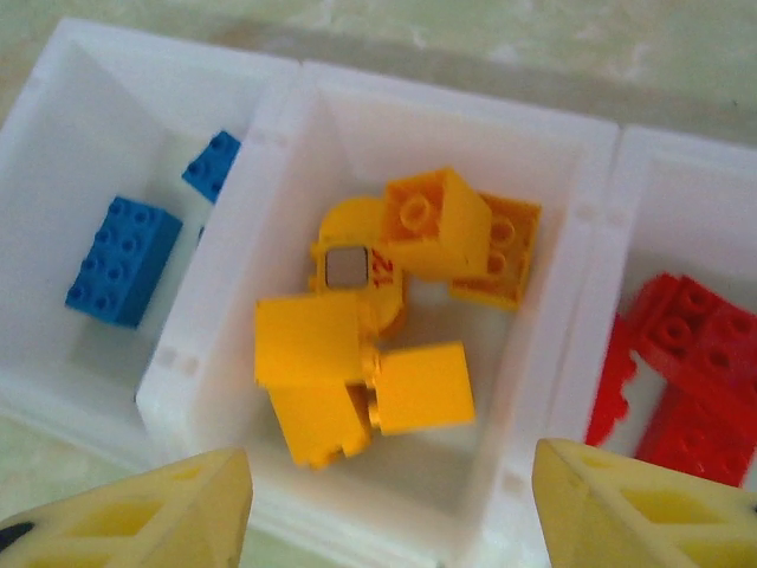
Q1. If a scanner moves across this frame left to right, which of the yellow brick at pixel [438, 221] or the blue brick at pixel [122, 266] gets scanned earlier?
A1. The blue brick

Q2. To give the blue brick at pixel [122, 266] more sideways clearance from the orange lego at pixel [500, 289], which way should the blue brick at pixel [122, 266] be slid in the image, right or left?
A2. Left

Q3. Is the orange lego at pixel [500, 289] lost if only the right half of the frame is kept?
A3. No

